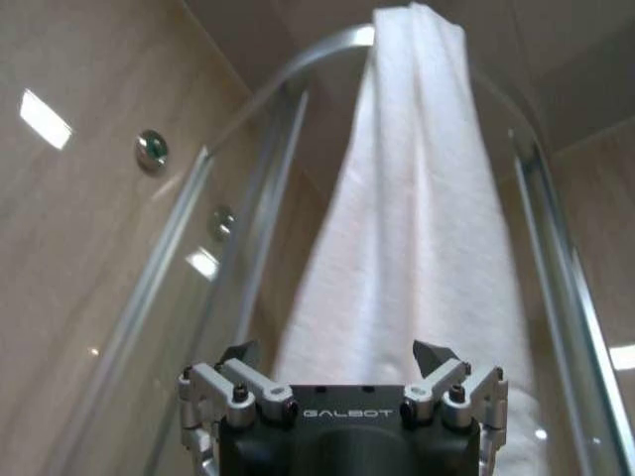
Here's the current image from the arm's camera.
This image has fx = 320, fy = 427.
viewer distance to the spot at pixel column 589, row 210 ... 104.5 centimetres
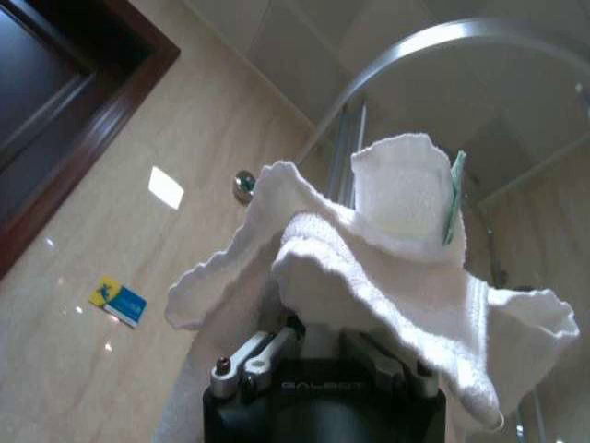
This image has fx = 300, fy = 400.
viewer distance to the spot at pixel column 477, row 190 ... 135.1 centimetres
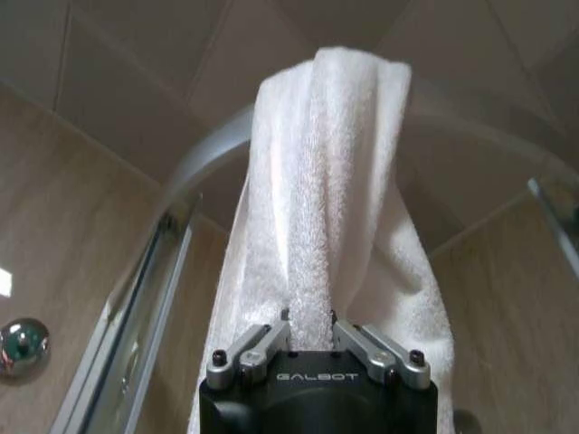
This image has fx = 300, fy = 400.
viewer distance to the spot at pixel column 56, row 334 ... 66.0 centimetres
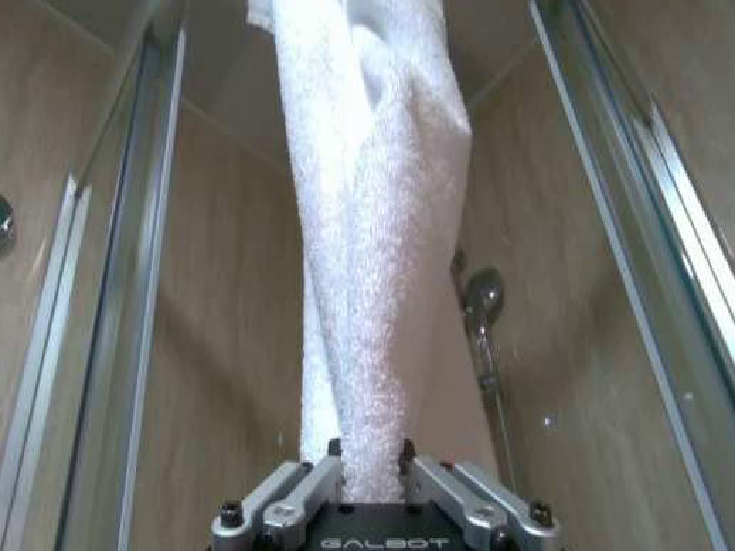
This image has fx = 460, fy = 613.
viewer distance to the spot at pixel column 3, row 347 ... 75.2 centimetres
